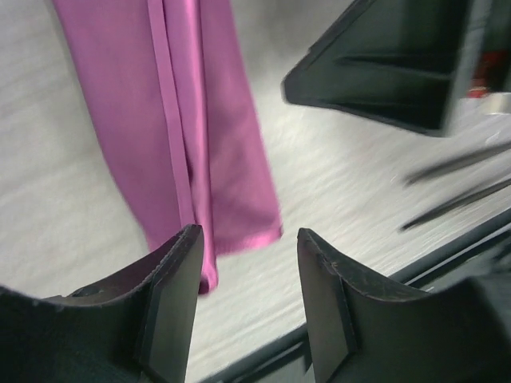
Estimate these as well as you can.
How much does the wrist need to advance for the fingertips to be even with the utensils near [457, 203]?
4.3 in

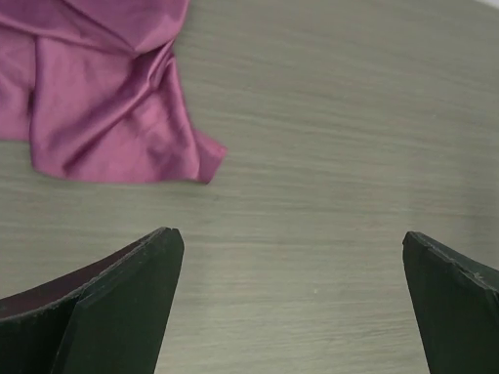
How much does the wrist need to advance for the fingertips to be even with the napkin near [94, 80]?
10.1 in

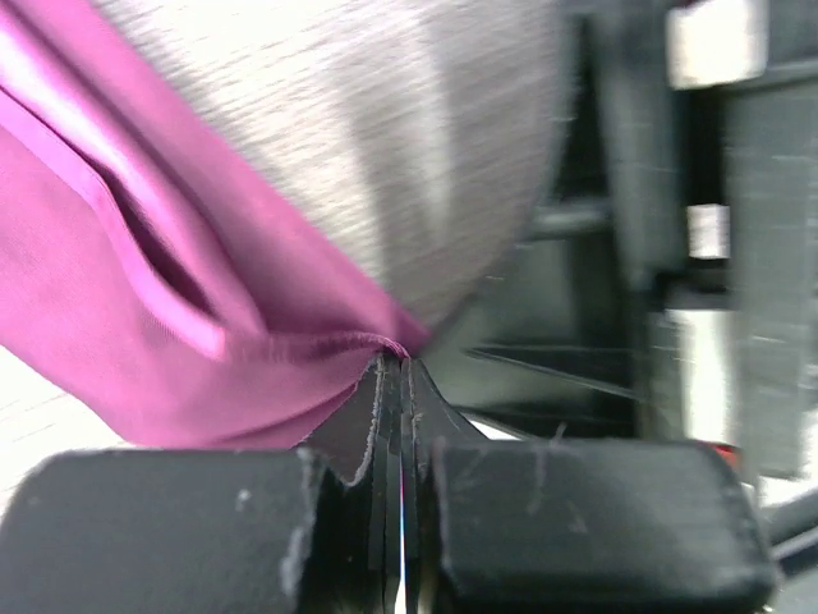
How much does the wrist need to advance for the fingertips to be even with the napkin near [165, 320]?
0.4 in

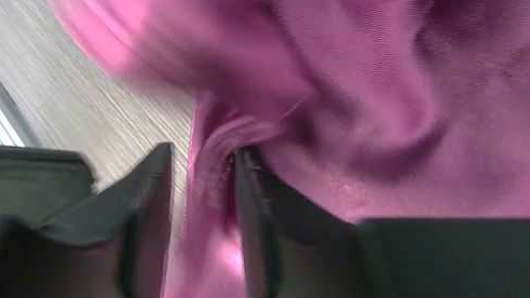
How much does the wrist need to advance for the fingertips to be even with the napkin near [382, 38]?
0.6 in

